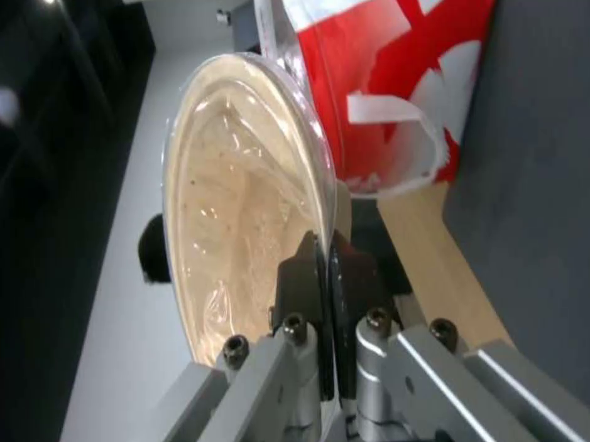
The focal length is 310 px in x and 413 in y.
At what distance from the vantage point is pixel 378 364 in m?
0.09

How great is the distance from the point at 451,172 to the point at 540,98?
0.17 meters

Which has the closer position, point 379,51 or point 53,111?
point 379,51

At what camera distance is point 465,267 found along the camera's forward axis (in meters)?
0.56

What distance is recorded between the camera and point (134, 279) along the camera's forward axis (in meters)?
3.25

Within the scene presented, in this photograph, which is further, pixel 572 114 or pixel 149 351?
pixel 149 351

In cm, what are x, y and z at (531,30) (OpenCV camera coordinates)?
(27.7, -16.8, 35.5)

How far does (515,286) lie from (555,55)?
0.24 m

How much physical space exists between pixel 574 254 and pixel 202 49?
18.695 ft

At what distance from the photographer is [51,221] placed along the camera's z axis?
3.44 m

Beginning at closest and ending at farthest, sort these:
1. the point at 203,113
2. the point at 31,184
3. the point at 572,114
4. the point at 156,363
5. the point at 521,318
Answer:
the point at 203,113 → the point at 572,114 → the point at 521,318 → the point at 156,363 → the point at 31,184

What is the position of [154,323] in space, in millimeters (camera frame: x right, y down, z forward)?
(-1384, 755, 2982)

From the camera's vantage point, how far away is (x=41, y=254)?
3.21m

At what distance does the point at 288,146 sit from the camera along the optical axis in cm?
14.3

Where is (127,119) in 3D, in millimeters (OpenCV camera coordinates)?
(-2484, -1131, 4523)

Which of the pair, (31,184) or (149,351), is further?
(31,184)

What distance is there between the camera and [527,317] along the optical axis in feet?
1.39

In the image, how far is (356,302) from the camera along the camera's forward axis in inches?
4.06

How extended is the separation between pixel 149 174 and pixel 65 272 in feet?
4.34

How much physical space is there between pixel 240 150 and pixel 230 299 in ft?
0.25

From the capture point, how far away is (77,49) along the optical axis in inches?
154.85

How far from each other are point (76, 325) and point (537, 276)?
11.854 ft

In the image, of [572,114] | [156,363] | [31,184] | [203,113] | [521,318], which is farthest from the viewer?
[31,184]
